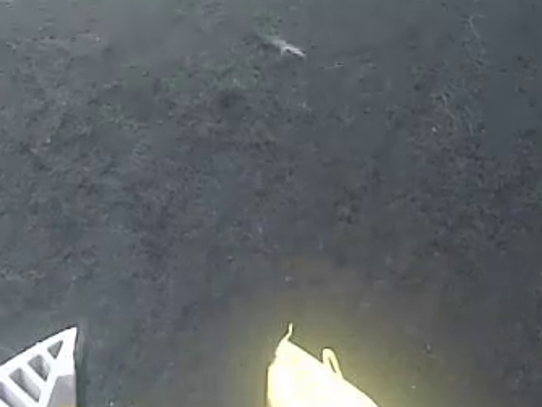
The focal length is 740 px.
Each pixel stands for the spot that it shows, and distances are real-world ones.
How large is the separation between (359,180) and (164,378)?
9.4 cm

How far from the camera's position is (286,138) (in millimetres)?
257

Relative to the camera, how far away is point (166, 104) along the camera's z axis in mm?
261

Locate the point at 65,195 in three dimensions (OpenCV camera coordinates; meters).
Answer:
(-0.066, -0.003, 0.233)

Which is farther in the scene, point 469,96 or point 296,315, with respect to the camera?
point 469,96

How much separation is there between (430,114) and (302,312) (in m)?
0.093

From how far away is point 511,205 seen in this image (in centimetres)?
25.0

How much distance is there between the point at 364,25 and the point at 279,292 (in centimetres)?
12.5

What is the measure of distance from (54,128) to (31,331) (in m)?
0.078

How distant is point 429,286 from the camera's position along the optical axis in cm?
22.8

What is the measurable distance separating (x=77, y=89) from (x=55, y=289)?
8.3cm

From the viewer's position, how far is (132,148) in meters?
0.248

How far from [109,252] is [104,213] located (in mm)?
15

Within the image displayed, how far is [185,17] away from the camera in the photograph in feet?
0.948

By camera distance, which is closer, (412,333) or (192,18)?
(412,333)

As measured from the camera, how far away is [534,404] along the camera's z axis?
210 mm

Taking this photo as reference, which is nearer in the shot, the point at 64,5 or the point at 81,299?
the point at 81,299

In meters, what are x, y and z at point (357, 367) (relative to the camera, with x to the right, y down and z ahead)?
(0.024, 0.045, 0.210)

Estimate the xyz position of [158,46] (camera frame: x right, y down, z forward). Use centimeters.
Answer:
(-4.3, -6.0, 27.8)

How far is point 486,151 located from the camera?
26.2 cm

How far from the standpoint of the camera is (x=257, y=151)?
25.2cm
